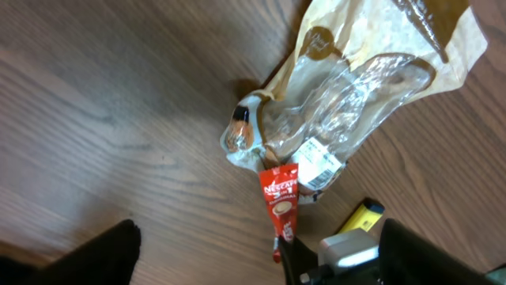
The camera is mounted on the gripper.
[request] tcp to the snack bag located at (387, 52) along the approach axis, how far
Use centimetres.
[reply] 12.1
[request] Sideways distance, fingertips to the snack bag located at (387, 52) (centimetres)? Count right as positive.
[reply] 9.6
